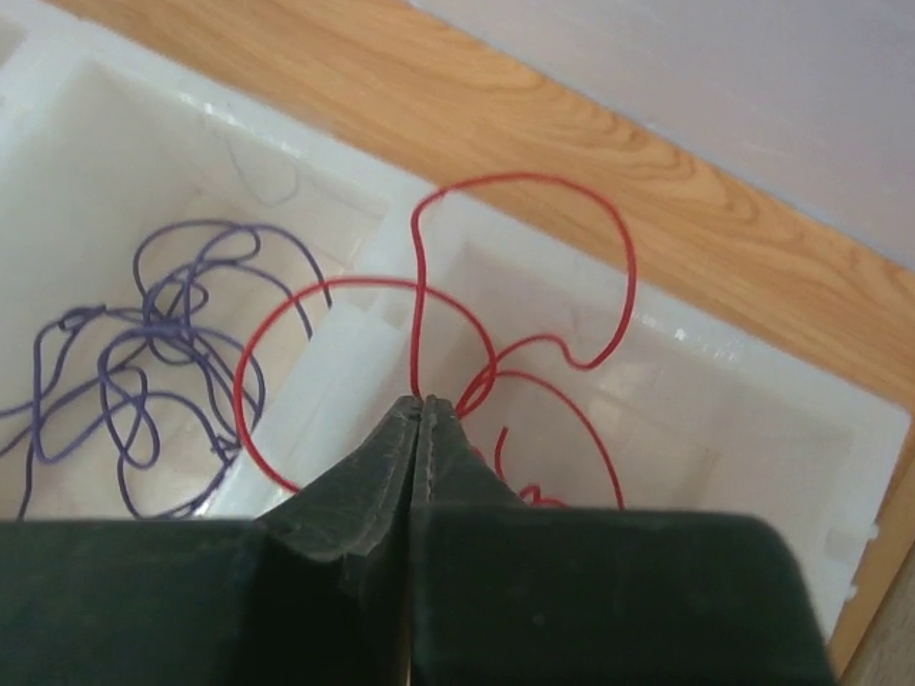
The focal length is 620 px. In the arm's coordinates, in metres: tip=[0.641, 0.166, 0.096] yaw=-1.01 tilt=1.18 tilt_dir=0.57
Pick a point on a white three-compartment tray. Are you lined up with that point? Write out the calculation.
White three-compartment tray: at (57, 143)
Going straight down, the gripper lands at: (427, 449)
Offset right in the picture ~ -0.105 m
Offset up in the picture ~ 0.079 m
Picture right, in the arm's axes = (cos(yaw), sin(yaw)) = (cos(-1.01), sin(-1.01)) = (0.532, -0.847)
Picture up, in the arm's axes = (-sin(yaw), cos(yaw)) = (0.847, 0.532)
Move = offset right * picture right + offset up * picture up = -0.105 * (0.532, -0.847) + 0.079 * (0.847, 0.532) = (0.011, 0.131) m
New position = tip + move = (0.641, 0.166) + (0.011, 0.131) = (0.652, 0.297) m
Distance to move = sqrt(0.011**2 + 0.131**2) = 0.131 m
Lined up (within 0.02 m)? 0.131 >= 0.02, so no
